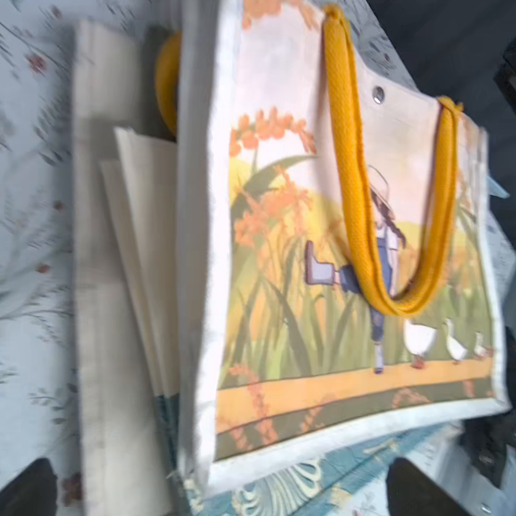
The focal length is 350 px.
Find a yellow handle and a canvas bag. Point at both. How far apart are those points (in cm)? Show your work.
Yellow handle: at (417, 295), depth ~ 25.9 cm
Canvas bag: at (307, 373), depth ~ 20.5 cm
Difference across the image ~ 10.4 cm
Depth difference = 25.9 - 20.5 = 5.4 cm
Straight-line distance = sqrt(difference across the image**2 + depth difference**2) = sqrt(10.4**2 + 5.4**2) = 11.7 cm
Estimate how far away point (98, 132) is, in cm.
23.4
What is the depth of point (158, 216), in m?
0.191
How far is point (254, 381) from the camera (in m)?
0.183
